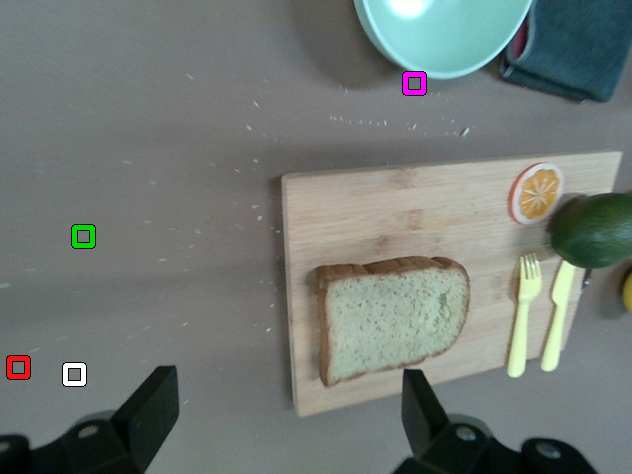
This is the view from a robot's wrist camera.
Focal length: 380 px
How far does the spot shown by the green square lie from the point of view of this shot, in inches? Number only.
10.5
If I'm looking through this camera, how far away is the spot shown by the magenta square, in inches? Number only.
11.5
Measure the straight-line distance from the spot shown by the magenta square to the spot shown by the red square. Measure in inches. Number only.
14.6
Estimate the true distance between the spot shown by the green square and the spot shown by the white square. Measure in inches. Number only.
4.7
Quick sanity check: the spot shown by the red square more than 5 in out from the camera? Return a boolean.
true
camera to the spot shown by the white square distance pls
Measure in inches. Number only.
11.9
